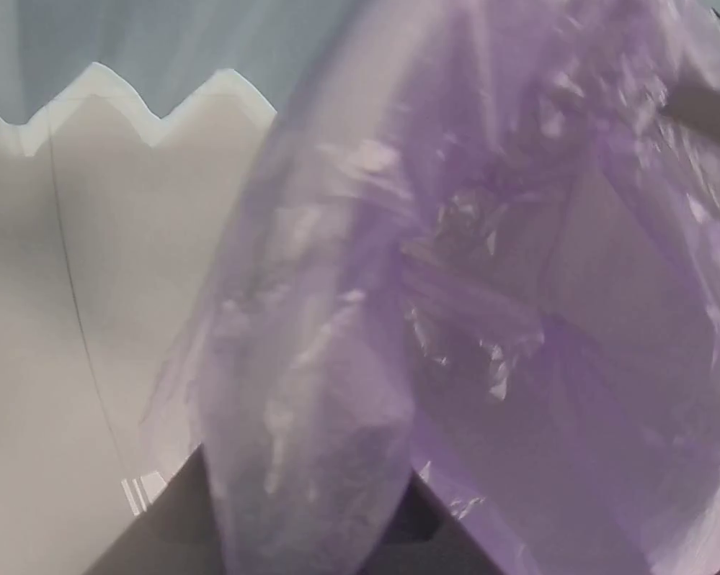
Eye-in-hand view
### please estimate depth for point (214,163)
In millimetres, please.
Approximately 506 mm.

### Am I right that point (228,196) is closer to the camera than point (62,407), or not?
no

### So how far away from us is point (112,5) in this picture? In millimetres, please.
Maybe 292 mm.

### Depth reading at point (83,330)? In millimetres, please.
Point (83,330) sits about 359 mm away.

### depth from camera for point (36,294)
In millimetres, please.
Approximately 328 mm.

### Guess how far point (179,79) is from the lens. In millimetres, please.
Somewhere near 364 mm.

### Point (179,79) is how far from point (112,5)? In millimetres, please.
129 mm or so.

